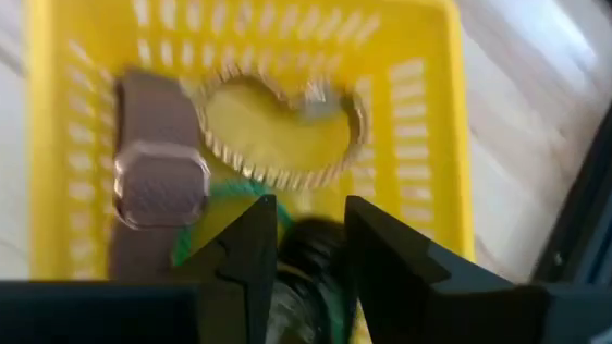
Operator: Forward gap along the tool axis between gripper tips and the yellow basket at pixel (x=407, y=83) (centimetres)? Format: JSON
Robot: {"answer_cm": 2.8}
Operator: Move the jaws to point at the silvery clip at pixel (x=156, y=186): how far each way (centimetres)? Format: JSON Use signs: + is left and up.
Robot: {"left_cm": 4.3, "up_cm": 1.3}
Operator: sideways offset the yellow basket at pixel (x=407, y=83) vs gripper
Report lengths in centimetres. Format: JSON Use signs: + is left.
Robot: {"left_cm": -3.5}
